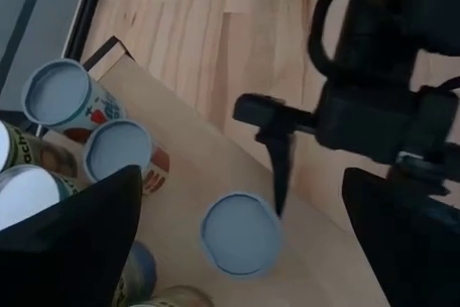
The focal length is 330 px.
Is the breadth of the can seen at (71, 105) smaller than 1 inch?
No
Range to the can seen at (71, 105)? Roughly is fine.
28 centimetres
